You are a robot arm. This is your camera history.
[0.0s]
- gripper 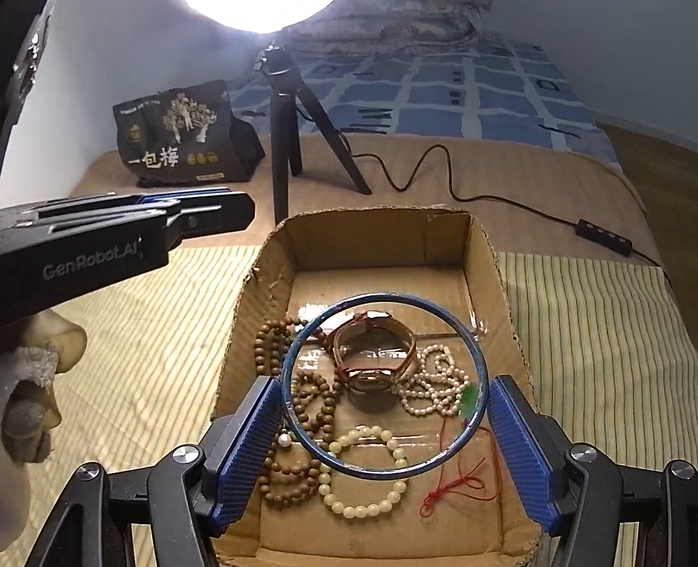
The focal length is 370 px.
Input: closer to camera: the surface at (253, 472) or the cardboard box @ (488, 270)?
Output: The surface at (253, 472)
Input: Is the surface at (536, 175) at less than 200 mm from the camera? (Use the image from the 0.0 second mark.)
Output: No
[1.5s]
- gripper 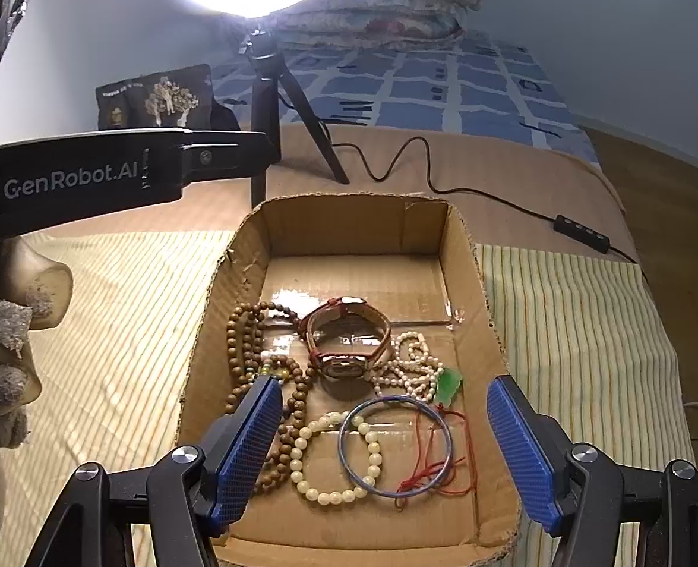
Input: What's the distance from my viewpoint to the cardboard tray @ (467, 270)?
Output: 246 mm
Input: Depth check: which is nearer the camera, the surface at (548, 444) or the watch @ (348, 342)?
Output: The surface at (548, 444)
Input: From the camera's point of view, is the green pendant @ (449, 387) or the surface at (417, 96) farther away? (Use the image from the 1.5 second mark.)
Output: The surface at (417, 96)
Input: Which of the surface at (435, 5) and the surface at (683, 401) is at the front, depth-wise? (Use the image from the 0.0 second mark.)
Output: The surface at (683, 401)
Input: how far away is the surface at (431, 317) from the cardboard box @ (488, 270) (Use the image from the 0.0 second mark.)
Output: 60 mm
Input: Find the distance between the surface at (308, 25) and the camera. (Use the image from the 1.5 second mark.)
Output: 885 mm
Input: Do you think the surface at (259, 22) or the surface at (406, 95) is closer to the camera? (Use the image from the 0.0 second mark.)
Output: The surface at (259, 22)
